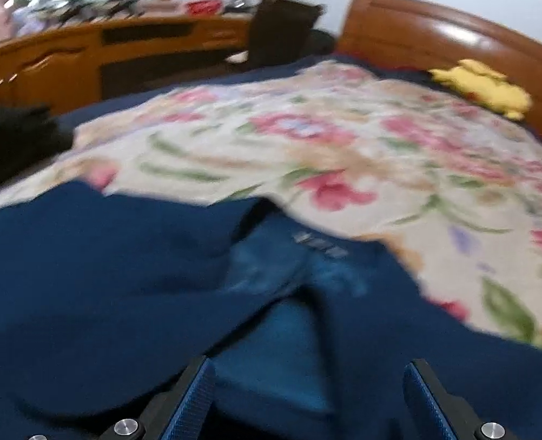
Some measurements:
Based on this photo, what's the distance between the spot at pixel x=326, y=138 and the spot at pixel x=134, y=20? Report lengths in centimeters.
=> 111.0 cm
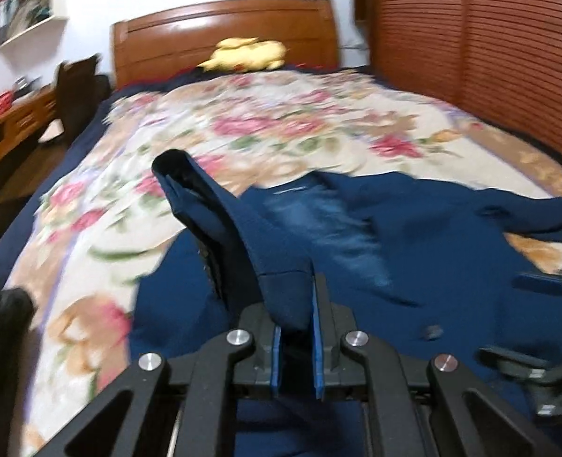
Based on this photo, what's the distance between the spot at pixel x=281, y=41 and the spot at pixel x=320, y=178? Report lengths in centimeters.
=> 148.1 cm
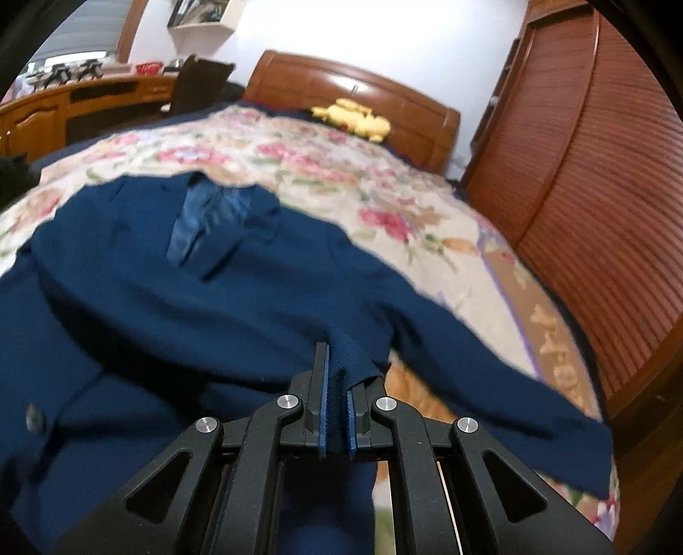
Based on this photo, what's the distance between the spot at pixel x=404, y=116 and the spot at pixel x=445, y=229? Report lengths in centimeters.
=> 129.6 cm
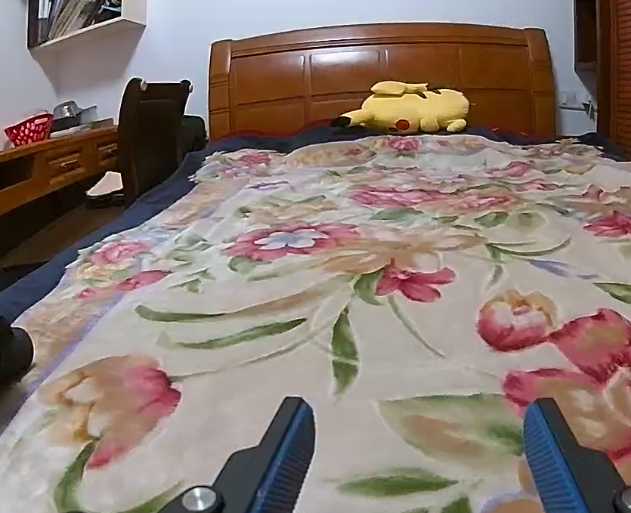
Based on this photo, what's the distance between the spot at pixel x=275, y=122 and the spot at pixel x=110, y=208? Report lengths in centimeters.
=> 74.6 cm
